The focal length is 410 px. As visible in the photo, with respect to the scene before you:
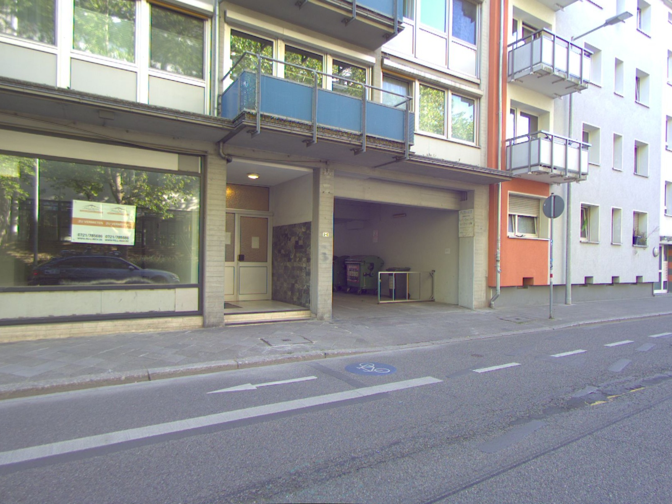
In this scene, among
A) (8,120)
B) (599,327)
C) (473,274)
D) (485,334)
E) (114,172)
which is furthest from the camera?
(473,274)

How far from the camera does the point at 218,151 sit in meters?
8.06

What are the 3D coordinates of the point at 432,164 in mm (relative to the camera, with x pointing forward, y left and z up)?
(10211, -2343, 2054)

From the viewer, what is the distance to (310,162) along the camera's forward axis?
931 centimetres

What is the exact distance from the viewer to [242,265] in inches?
435

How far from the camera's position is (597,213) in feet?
51.6

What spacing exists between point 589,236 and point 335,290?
379 inches

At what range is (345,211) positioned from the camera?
1610 cm

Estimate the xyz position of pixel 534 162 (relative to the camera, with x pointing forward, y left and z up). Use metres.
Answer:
(12.02, -5.60, 2.44)

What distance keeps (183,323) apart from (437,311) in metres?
6.46

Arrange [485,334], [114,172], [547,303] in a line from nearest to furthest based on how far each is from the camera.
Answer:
[114,172], [485,334], [547,303]

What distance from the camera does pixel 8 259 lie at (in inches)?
410

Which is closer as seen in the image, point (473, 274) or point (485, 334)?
point (485, 334)

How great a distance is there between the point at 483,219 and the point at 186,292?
8.82 m

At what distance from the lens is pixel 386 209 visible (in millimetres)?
15799

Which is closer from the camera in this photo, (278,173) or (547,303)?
(278,173)

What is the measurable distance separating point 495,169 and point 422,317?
4476mm

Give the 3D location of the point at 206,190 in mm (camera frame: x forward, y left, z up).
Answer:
(8046, 2555, 1172)

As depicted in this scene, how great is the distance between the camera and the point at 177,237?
9.55m

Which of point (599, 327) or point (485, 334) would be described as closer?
point (485, 334)

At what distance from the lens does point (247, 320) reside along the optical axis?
28.2 ft

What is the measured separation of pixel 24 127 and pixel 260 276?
624 cm

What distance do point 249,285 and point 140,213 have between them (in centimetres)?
764
